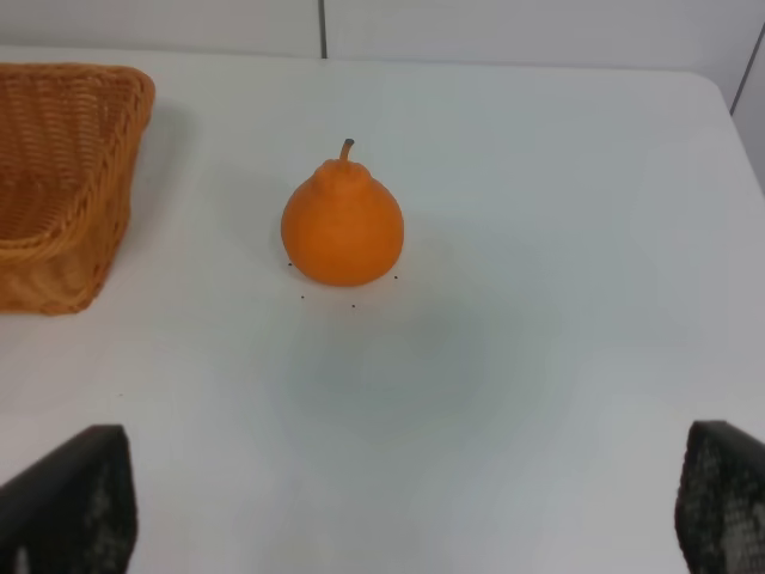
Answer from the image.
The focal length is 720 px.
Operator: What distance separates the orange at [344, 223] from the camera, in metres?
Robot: 0.460 metres
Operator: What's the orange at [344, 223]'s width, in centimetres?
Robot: 8.3 centimetres
